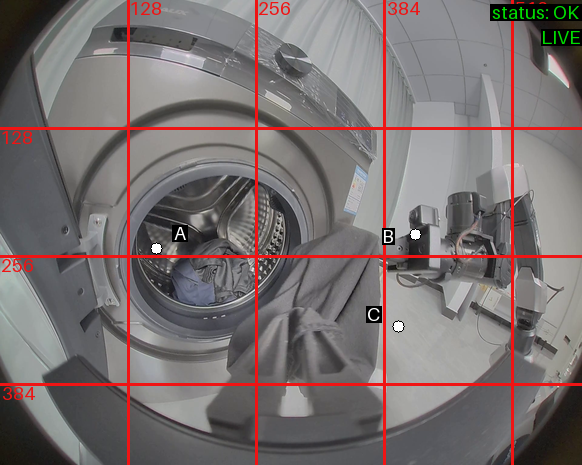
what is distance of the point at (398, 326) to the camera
around 85.8 cm

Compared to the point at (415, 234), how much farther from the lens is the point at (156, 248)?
around 22.9 cm

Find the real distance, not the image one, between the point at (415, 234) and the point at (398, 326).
around 113.3 cm

